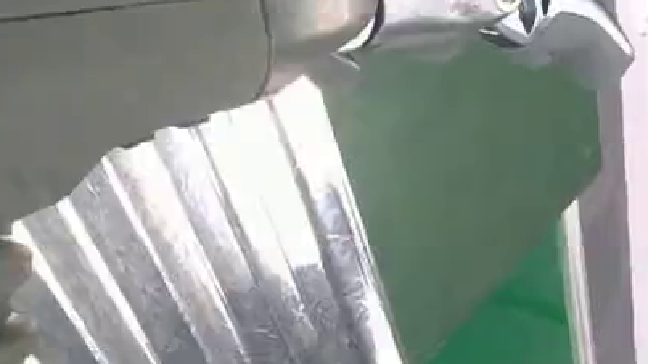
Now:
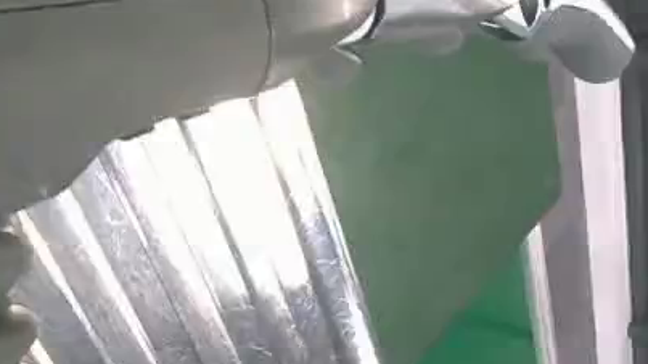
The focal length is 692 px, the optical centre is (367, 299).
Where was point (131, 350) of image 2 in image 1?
[119, 332]
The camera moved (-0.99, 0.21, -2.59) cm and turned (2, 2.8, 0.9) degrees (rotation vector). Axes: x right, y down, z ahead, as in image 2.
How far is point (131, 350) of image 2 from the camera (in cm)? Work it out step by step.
In image 1: (119, 332)
Lens distortion: small
Without the rotation = (119, 332) rotated by (-2, -2.8, -0.9) degrees = (80, 361)
Shift in x = 80 − 131 = -51 px
Pixels from centre = 80 − 367 = -287 px
Depth = (focal length × move right − pixels from centre × move ahead) ÷ shift = (692 × (-0.99) − (-287) × (-2.59)) ÷ (-51) = (-685.08 − 743.33) ÷ (-51) = -1428.41 ÷ (-51) = 28.0 cm
